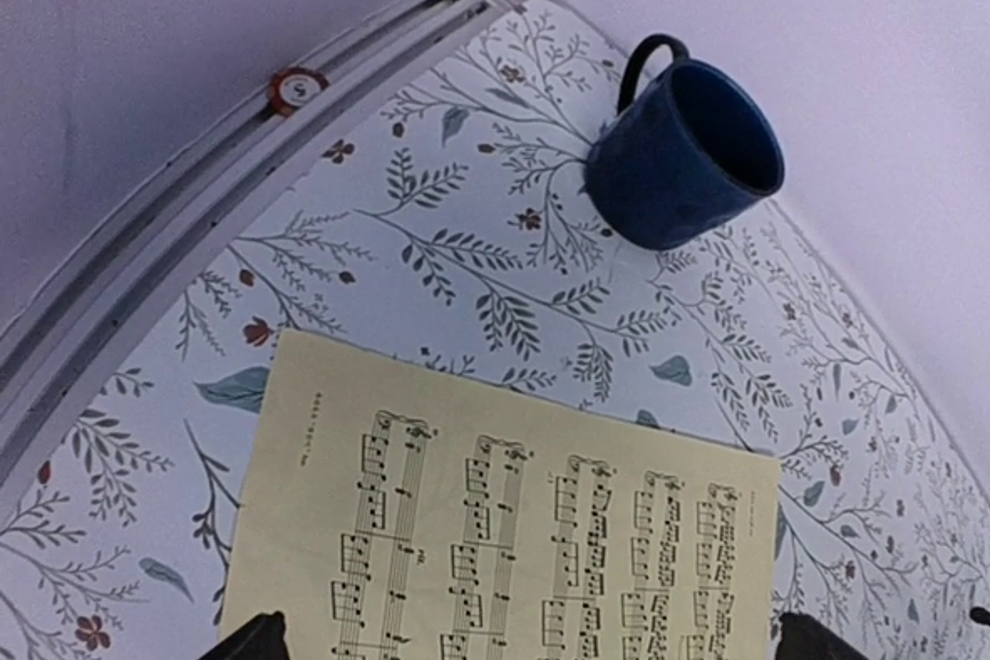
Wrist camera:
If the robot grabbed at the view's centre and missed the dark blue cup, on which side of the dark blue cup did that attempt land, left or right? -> left
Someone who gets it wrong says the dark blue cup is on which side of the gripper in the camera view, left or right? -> left
